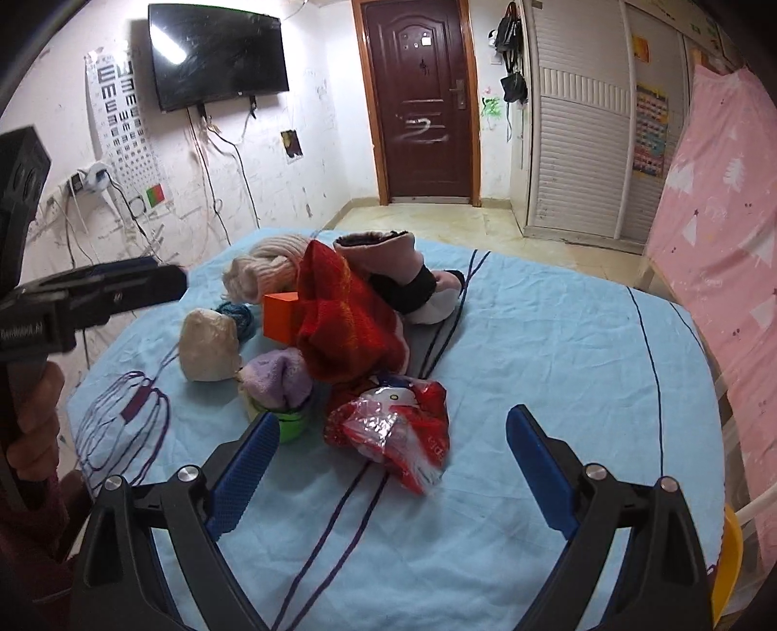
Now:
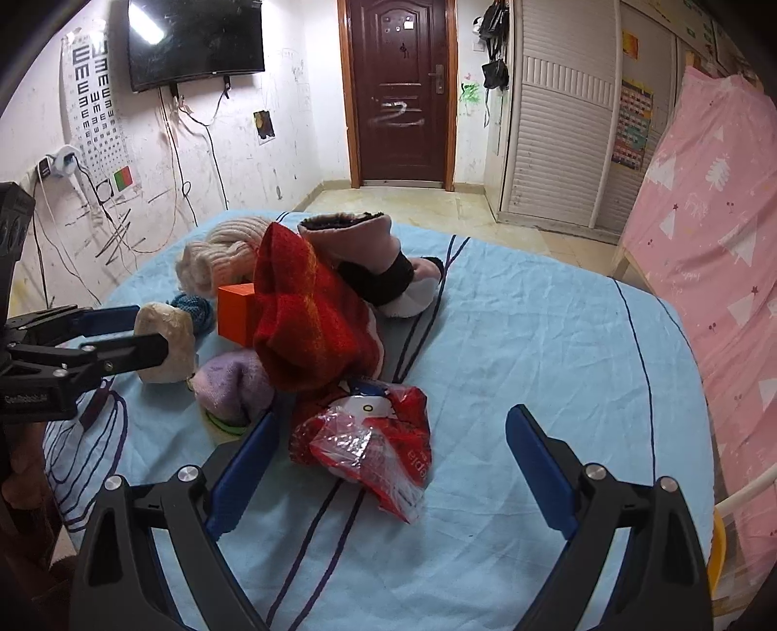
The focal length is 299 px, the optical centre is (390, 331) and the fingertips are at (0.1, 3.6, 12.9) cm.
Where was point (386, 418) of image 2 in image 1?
[409, 406]
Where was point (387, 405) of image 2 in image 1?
[410, 396]
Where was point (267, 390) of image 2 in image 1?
[306, 381]
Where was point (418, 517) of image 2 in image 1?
[436, 496]
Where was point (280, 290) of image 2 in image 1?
[321, 296]
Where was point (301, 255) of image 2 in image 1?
[337, 267]
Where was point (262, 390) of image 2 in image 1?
[303, 381]
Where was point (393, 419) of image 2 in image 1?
[416, 408]
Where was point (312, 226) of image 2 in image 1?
[345, 243]
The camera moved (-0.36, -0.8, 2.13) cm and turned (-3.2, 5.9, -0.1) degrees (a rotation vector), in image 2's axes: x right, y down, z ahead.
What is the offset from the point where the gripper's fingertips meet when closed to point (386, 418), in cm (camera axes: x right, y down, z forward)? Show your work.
Same point in image 1: (409, 406)
Lens distortion: small
With the camera's turn undone = (409, 406) rotated by (3.2, -5.9, 0.1) degrees = (378, 388)
Shift in y = 388 − 418 = -30 px
Pixels from centre = 388 − 331 = 57 px
Depth = (focal length × move down − pixels from centre × move ahead) / shift = (299 × (-0.8) − 57 × 2.13) / (-30) = (-239.2 − 121.41) / (-30) = -360.61 / (-30) = 12.0 cm
Right of the camera = (x − centre x) × depth / focal length = (386 − 390) × 12.0 / 299 = -0.2 cm
Down from the camera = (y − centre y) × depth / focal length = (418 − 331) × 12.0 / 299 = 3.5 cm
Offset = (right, down, depth) − fingertips = (-0.2, 3.5, 12.0) − (0.1, 3.6, 12.9) = (-0.3, -0.1, -0.9) cm
If I closed now, would that point be between the fingertips? yes
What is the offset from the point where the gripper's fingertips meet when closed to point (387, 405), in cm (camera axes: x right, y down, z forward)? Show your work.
Same point in image 1: (410, 396)
Lens distortion: small
With the camera's turn undone = (410, 396) rotated by (3.2, -5.9, 0.1) degrees = (379, 379)
Shift in y = 379 − 405 = -26 px
Pixels from centre = 379 − 331 = 48 px
Depth = (focal length × move down − pixels from centre × move ahead) / shift = (299 × (-0.8) − 48 × 2.13) / (-26) = (-239.2 − 102.24) / (-26) = -341.44 / (-26) = 13.1 cm
Right of the camera = (x − centre x) × depth / focal length = (387 − 390) × 13.1 / 299 = -0.1 cm
Down from the camera = (y − centre y) × depth / focal length = (405 − 331) × 13.1 / 299 = 3.2 cm
Offset = (right, down, depth) − fingertips = (-0.1, 3.2, 13.1) − (0.1, 3.6, 12.9) = (-0.2, -0.4, 0.2) cm
If I closed now, would that point be between the fingertips? yes
